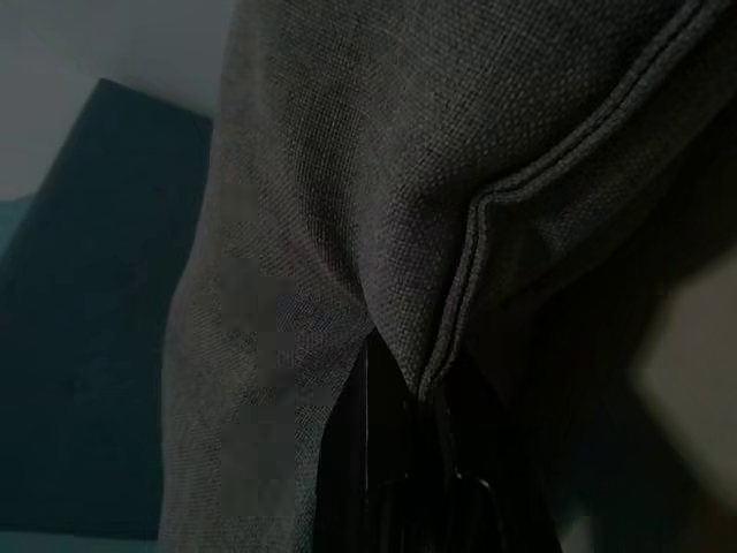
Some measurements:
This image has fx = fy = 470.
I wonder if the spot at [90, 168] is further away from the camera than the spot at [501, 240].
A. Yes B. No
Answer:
A
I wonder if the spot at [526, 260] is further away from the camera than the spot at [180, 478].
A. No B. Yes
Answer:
A
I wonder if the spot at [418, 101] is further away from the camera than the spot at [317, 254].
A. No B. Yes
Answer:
A
